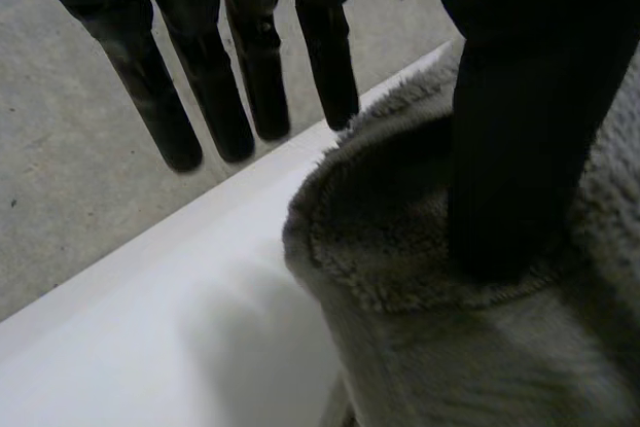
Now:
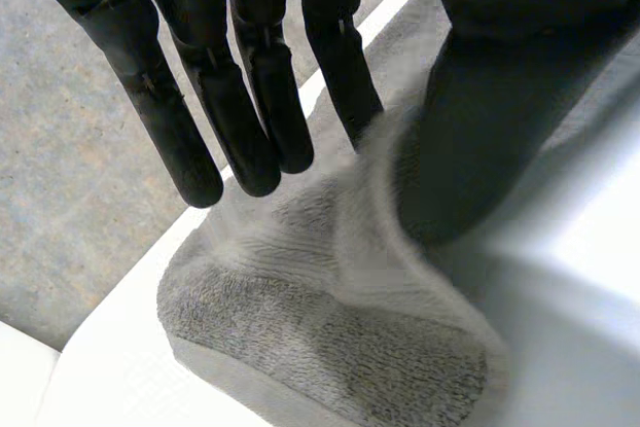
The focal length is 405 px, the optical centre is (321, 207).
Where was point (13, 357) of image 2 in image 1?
out of view
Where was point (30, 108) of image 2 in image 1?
out of view
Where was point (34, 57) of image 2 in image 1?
out of view
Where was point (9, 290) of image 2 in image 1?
out of view
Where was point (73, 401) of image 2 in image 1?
out of view
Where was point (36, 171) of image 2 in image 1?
out of view
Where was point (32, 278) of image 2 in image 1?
out of view
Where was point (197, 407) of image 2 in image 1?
out of view
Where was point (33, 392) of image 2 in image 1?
out of view
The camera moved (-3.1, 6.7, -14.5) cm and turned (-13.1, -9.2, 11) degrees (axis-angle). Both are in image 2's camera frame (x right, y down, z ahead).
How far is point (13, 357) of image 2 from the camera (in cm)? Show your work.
Match in image 1: out of view, so can't triangulate
Depth ≈ 51.9 cm
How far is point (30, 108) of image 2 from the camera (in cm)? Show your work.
Match in image 1: out of view, so can't triangulate
Depth ≈ 53.7 cm
